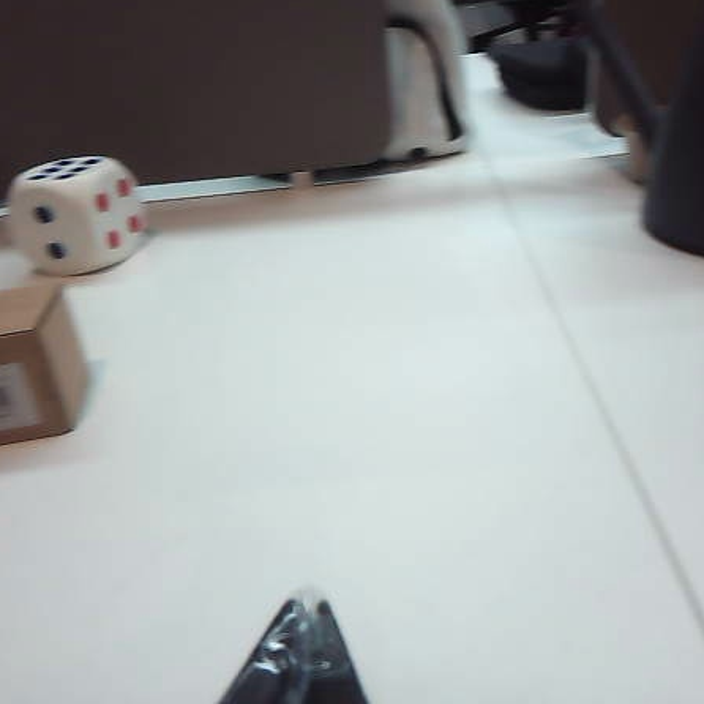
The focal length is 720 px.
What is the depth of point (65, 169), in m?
0.611
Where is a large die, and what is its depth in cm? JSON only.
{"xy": [74, 205], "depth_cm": 57.9}
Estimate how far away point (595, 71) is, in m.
0.711
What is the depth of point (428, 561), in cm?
29.9
